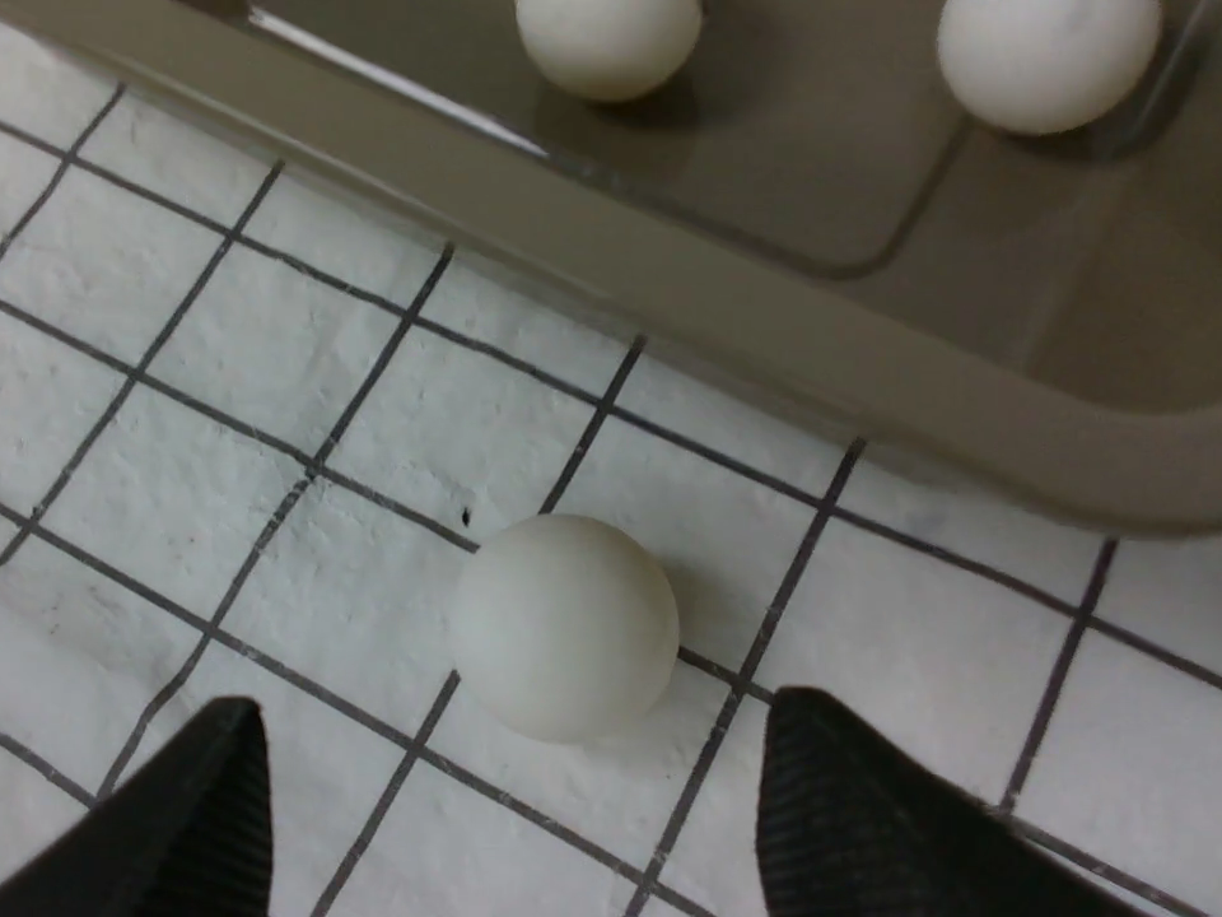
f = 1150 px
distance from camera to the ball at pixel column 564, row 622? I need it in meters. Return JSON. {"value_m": 0.187}
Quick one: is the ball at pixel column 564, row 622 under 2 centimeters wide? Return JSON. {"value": false}
